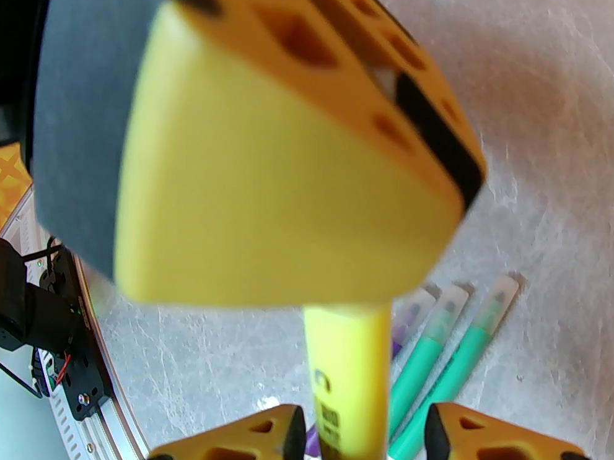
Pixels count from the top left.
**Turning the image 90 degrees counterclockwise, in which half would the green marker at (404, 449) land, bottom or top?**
top

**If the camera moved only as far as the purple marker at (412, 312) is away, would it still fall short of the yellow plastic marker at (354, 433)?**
no

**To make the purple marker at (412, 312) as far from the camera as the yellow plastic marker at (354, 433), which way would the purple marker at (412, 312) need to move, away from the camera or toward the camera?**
toward the camera

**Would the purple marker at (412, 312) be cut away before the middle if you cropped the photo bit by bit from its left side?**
no

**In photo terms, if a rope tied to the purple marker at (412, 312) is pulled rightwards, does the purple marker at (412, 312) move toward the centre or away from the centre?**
away from the centre

